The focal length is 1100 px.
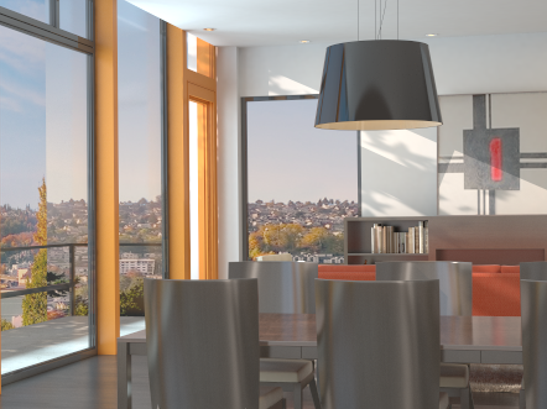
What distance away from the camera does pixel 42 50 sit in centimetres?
858

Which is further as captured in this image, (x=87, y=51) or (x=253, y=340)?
(x=87, y=51)

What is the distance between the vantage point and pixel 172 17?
10737mm

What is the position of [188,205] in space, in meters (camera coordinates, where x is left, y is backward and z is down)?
(0.90, -11.57, 0.01)

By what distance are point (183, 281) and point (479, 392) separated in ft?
12.4

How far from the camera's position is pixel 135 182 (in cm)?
1057

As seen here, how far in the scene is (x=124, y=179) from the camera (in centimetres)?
1028

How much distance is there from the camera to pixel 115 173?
31.3 ft

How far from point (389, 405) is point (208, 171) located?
857cm

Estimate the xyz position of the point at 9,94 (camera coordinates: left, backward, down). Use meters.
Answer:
(1.95, -8.02, -0.81)

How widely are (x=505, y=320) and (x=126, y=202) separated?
5822 millimetres

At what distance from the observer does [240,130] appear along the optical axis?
12.8 m

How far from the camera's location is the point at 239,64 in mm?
12757

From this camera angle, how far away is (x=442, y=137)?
12011 mm

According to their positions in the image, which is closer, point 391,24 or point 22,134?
point 22,134

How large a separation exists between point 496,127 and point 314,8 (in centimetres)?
274

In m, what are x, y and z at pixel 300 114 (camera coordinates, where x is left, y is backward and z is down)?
(-0.30, -12.67, -1.04)

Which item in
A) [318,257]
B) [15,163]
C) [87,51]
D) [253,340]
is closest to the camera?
[253,340]

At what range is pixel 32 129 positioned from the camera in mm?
8403

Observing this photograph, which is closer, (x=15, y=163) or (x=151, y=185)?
(x=15, y=163)

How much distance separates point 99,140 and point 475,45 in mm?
4716

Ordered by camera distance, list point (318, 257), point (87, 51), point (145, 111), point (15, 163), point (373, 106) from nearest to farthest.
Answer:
point (373, 106) < point (15, 163) < point (87, 51) < point (145, 111) < point (318, 257)

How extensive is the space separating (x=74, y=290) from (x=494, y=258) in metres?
4.56
